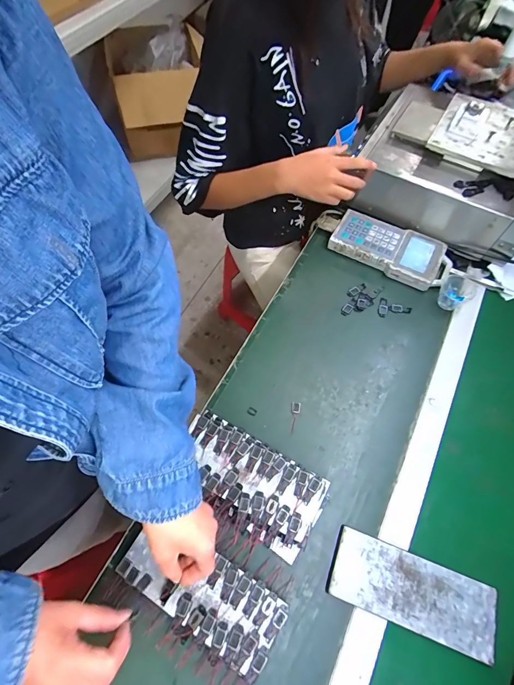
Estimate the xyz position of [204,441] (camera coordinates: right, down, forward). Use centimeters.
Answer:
(-7.2, 13.7, 48.6)

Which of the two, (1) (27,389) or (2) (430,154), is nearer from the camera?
(1) (27,389)

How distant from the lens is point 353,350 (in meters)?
0.596

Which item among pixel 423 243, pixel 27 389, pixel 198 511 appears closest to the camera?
pixel 27 389

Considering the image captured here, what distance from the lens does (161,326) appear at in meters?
0.361

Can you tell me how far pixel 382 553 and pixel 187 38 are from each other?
175.1cm

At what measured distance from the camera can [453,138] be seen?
2.071 feet

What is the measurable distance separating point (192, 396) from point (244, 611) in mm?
261

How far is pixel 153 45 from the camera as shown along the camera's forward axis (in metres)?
1.189

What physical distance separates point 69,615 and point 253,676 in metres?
0.210

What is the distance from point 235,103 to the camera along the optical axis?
60.7 cm

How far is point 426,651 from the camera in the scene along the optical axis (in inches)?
16.43

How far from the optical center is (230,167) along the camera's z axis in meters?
0.681

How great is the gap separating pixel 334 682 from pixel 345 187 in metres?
0.711

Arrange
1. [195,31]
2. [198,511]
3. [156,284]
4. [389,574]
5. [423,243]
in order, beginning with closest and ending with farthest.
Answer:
[156,284] → [198,511] → [389,574] → [423,243] → [195,31]

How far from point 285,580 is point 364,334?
1.274 feet

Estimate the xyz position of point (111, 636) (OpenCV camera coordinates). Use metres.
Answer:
(-0.149, 0.302, 0.360)

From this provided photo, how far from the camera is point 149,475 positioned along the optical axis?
0.354m

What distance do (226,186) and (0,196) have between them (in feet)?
1.945

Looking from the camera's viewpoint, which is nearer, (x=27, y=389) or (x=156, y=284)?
(x=27, y=389)

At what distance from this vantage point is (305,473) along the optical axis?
0.467 meters

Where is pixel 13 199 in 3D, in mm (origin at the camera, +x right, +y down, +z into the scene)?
(-121, -71, 174)

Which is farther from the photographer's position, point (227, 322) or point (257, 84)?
point (227, 322)
